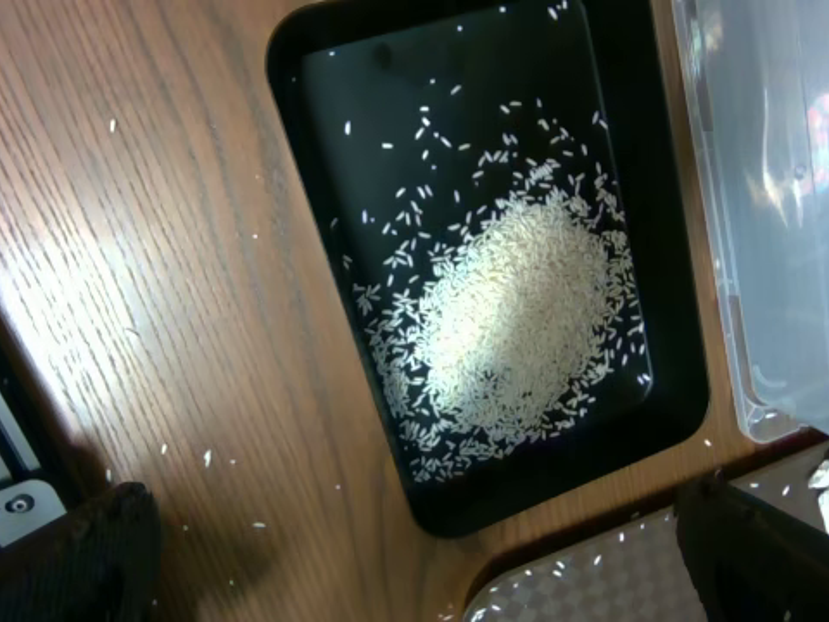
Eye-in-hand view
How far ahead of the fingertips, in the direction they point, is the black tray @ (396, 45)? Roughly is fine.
0.24 m

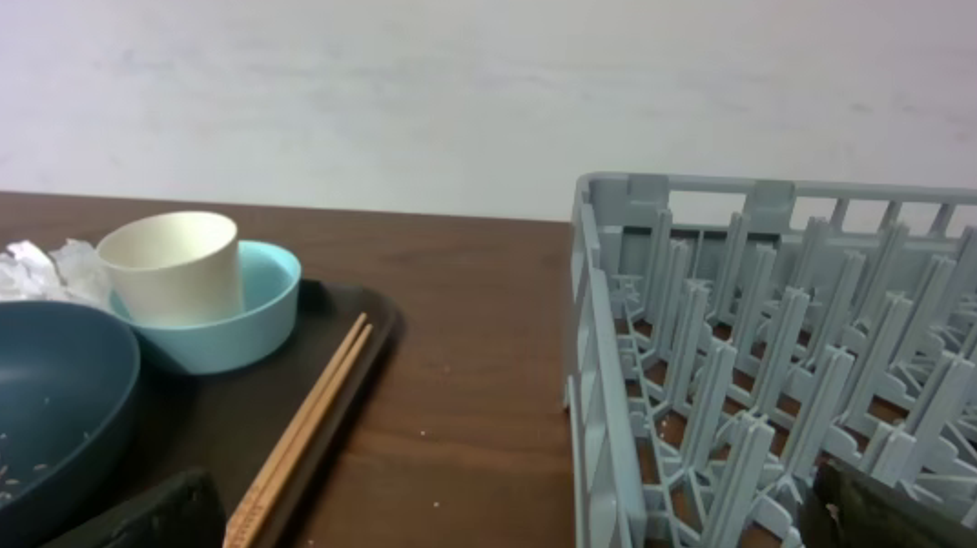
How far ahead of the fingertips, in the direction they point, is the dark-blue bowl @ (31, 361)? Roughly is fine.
0.24 m

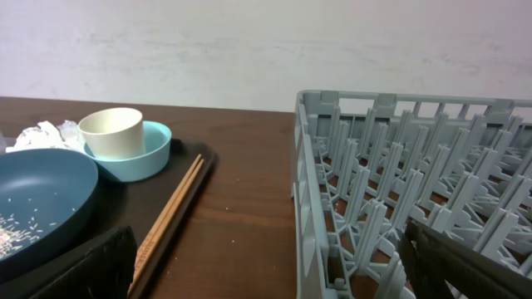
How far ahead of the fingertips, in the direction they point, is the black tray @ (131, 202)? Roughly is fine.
0.21 m

